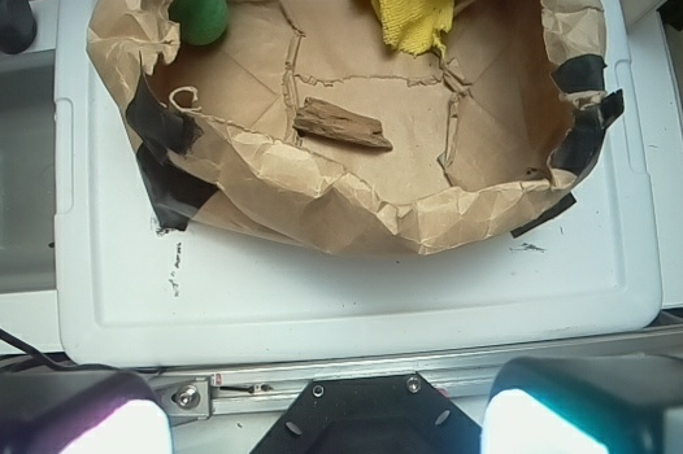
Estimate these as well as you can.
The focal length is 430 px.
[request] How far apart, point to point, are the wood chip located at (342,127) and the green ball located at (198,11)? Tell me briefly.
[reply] Around 11.8 centimetres, point to point.
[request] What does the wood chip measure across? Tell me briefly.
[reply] About 2.3 centimetres, judging by the image.
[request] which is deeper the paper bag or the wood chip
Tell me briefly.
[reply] The wood chip is further.
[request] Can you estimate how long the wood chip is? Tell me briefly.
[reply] That's around 6.0 centimetres.
